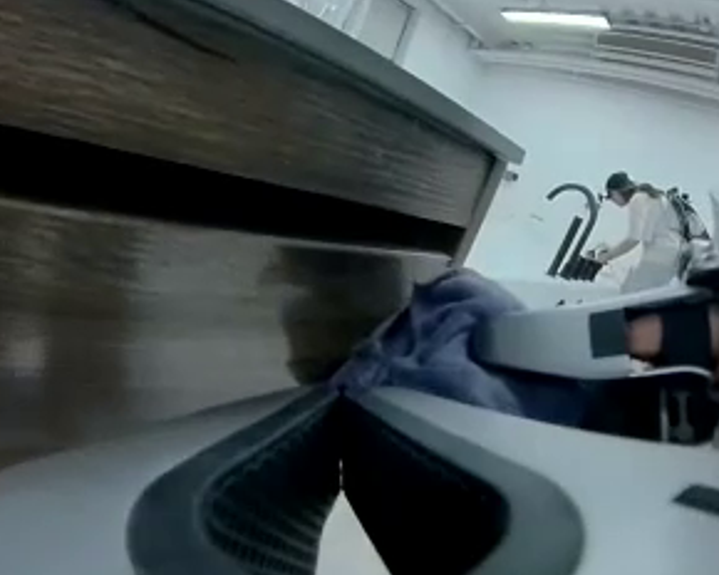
camera-to-surface at (449, 87) distance: 15 ft
the surface at (521, 45) observed depth: 13 ft
nearer the camera, the surface at (447, 437) or the surface at (516, 206): the surface at (447, 437)
